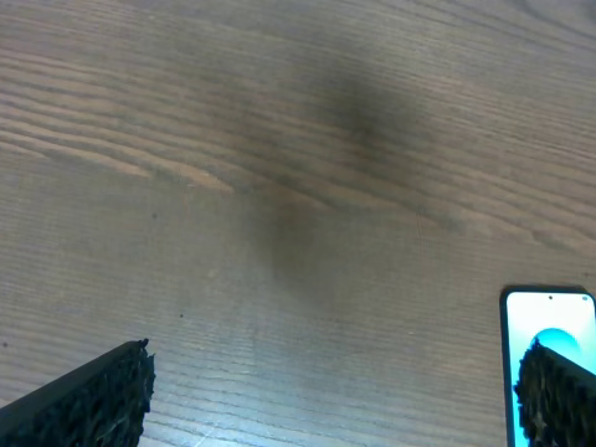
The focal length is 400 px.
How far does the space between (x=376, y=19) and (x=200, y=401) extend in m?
0.34

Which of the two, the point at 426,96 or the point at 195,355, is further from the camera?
the point at 426,96

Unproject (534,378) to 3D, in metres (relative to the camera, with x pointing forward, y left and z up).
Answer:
(0.084, -0.053, -0.035)

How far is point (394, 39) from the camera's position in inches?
13.72

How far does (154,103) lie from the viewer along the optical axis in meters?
0.33

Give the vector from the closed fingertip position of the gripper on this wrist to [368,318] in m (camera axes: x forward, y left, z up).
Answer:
(0.197, -0.043, -0.036)

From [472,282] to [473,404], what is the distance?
0.09 meters

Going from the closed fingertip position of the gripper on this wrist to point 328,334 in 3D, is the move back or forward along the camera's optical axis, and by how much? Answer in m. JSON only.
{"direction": "forward", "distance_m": 0.194}

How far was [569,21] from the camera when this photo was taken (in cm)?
35.9

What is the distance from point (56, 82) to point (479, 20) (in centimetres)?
36.4

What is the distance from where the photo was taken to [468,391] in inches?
11.05

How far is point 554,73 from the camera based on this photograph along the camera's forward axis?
13.60 inches

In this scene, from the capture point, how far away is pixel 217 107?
12.95 inches

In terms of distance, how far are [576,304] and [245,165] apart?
0.28 metres

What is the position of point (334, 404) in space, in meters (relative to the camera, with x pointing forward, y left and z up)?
(0.278, -0.026, -0.126)

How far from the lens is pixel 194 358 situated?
0.28 meters

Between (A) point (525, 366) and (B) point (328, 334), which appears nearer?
(A) point (525, 366)

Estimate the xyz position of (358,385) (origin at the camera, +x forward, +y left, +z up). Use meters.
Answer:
(0.281, -0.043, -0.114)

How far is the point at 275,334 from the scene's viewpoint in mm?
289

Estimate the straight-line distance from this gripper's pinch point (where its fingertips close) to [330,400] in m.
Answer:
0.20

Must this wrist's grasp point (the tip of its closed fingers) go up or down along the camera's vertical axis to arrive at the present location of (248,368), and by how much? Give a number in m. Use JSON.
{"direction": "down", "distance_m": 0.066}

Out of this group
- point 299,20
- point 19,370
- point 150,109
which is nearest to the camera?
point 19,370

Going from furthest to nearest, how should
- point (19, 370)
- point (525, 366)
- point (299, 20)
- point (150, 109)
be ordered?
point (299, 20) > point (150, 109) > point (19, 370) > point (525, 366)

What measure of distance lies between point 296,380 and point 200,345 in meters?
0.07

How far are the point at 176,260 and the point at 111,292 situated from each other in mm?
49

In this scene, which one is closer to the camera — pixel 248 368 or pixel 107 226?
pixel 248 368

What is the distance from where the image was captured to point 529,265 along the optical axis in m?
0.30
